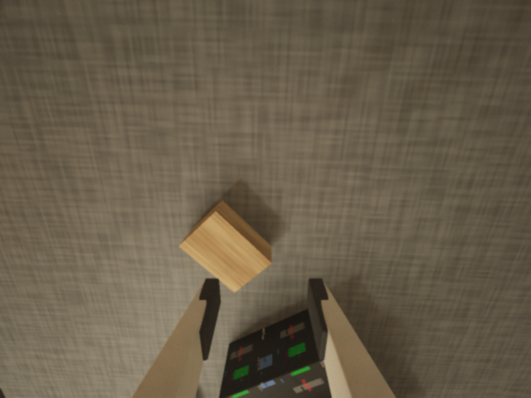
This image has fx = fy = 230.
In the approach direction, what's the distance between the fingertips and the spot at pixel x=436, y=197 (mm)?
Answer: The approach depth from the fingertips to the spot at pixel x=436, y=197 is about 103 mm.
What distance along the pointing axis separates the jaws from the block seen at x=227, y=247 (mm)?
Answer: Only counting the approach direction, the block seen at x=227, y=247 is forward of the fingertip plane by 80 mm.
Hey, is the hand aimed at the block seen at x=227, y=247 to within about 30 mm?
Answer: no
